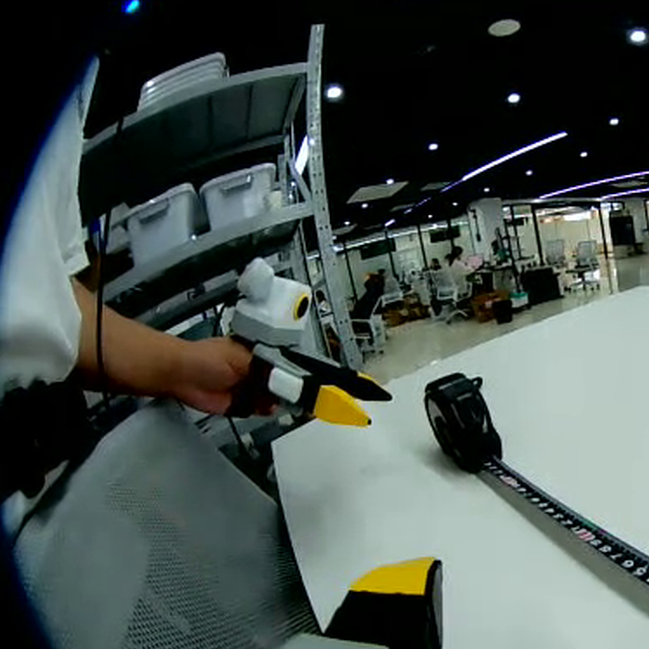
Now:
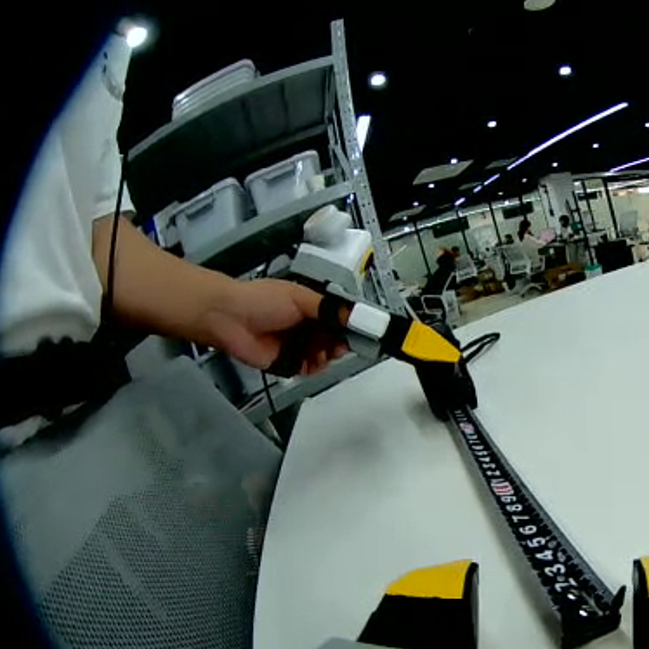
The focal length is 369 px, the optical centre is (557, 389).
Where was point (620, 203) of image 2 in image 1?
[546, 230]
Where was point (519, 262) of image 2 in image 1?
[446, 288]
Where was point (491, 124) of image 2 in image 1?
[433, 146]
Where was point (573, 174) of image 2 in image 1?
[503, 199]
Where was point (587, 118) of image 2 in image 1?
[525, 146]
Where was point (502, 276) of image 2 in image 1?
[428, 301]
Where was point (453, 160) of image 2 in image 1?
[389, 181]
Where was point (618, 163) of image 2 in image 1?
[548, 191]
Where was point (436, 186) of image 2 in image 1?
[369, 206]
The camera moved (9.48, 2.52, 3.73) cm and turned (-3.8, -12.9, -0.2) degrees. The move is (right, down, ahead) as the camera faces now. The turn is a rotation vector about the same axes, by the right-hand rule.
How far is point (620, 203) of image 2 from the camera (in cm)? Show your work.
Same point in image 1: (546, 230)
Lens distortion: too large to triangulate
Depth ≈ 509.6 cm
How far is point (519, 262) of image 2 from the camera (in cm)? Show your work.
Same point in image 1: (446, 288)
Lens distortion: too large to triangulate
Depth ≈ 491.1 cm
